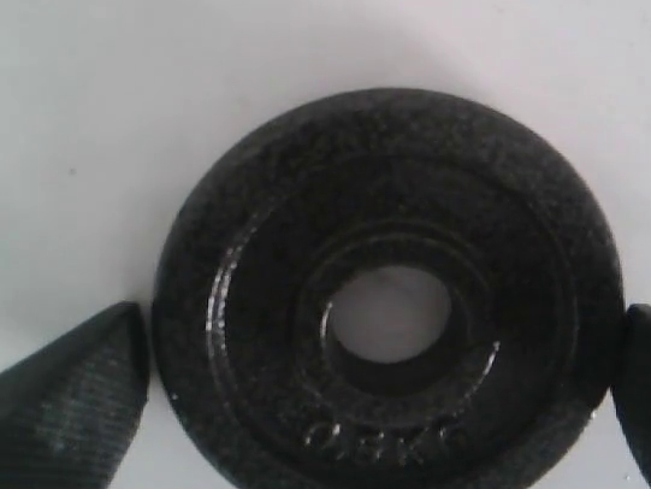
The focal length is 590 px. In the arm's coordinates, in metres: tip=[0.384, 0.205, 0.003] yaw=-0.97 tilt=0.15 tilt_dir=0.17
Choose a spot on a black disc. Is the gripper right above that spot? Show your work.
Black disc: pixel (356, 183)
Where the gripper would land: (380, 338)
Gap right in the picture: about -0.006 m
Gap up in the picture: about 0.034 m
Picture right, in the arm's axes = (cos(yaw), sin(yaw)) = (cos(-0.97), sin(-0.97)) = (0.565, -0.825)
Picture up, in the arm's axes = (-sin(yaw), cos(yaw)) = (0.825, 0.565)
Move = gap right * picture right + gap up * picture up = -0.006 * (0.565, -0.825) + 0.034 * (0.825, 0.565) = (0.025, 0.024) m
New position = tip + move = (0.384, 0.205) + (0.025, 0.024) = (0.409, 0.229) m
Distance to move = sqrt(0.025^2 + 0.024^2) = 0.035 m
Lined up (within 0.02 m)? 0.035 >= 0.02, so no
